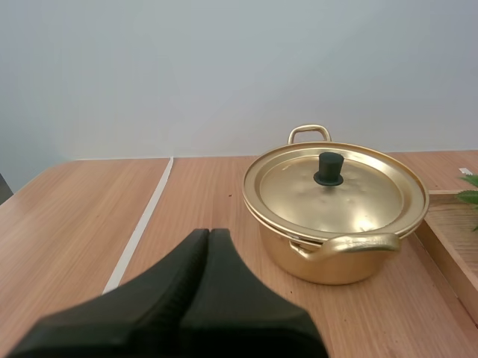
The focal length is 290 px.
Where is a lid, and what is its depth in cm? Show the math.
Position in the image: (324, 190)
Endpoints: (257, 159), (414, 229)
Apparent size = sqrt((414 - 257)^2 + (229 - 159)^2) = 172 px
Actual size: about 16.9 cm
Depth = focal length * actual size / apparent size = 290 * 16.9 / 172 = 28.5 cm
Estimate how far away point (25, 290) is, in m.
0.28
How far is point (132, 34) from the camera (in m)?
0.41
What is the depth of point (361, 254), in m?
0.22
